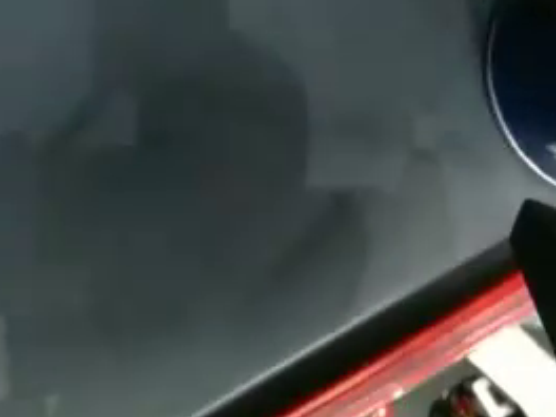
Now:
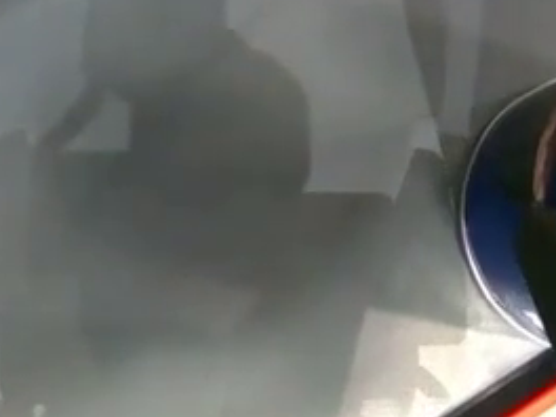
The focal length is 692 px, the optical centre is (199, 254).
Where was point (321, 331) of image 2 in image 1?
[395, 164]
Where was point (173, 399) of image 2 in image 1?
[250, 223]
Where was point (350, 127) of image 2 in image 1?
out of view
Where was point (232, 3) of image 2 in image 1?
out of view
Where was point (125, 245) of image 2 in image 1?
[207, 74]
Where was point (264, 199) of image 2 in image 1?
[343, 34]
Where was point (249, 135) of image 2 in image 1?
out of view
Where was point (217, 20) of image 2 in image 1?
out of view
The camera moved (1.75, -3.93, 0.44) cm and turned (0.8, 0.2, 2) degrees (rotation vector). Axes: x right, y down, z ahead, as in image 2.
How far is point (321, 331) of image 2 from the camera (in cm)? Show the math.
Match in image 1: (395, 164)
Lens distortion: small
Corrected for the turn = (395, 164) rotated by (-0.8, -0.2, -2) degrees = (389, 167)
Disparity in y = 167 - 331 = -164 px
Pixels from centre = 167 - 254 = -87 px
Depth = (focal length × move down - pixels from centre × move ahead) / disparity = (692 × (-3.93) - (-87) × 0.44) / (-164) = (-2719.56 - (-38.28)) / (-164) = -2681.28 / (-164) = 16.3 cm
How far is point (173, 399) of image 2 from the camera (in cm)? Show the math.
Match in image 1: (250, 223)
Lens distortion: small
Corrected for the turn = (250, 223) rotated by (-0.8, -0.2, -2) degrees = (247, 231)
Disparity in y = 231 - 399 = -168 px
Pixels from centre = 231 - 254 = -23 px
Depth = (focal length × move down - pixels from centre × move ahead) / disparity = (692 × (-3.93) - (-23) × 0.44) / (-168) = (-2719.56 - (-10.12)) / (-168) = -2709.44 / (-168) = 16.1 cm
